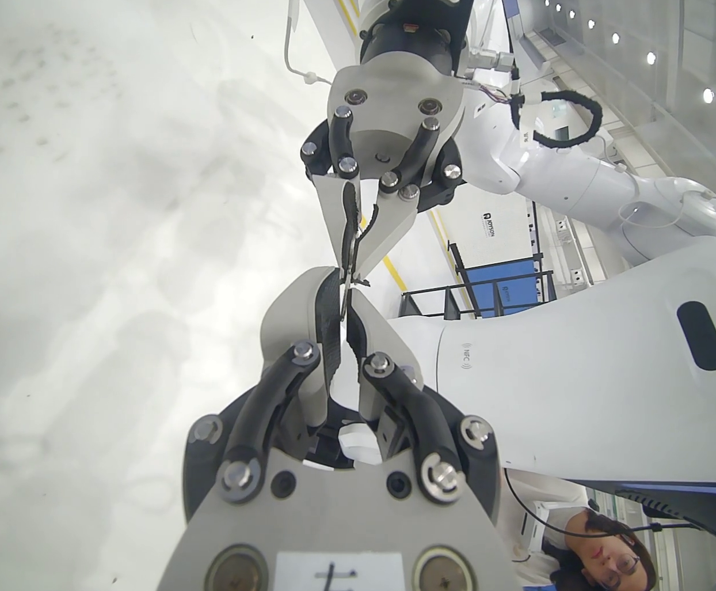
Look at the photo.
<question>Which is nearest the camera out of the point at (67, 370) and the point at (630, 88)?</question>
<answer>the point at (67, 370)</answer>
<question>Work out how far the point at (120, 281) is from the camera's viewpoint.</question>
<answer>0.20 meters</answer>
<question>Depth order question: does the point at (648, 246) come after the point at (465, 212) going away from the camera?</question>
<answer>no</answer>
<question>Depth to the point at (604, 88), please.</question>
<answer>5.03 meters</answer>
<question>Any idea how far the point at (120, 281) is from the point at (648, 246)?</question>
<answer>0.61 meters</answer>
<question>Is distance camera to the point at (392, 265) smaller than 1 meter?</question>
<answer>no</answer>
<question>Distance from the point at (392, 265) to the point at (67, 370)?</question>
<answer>2.47 meters</answer>
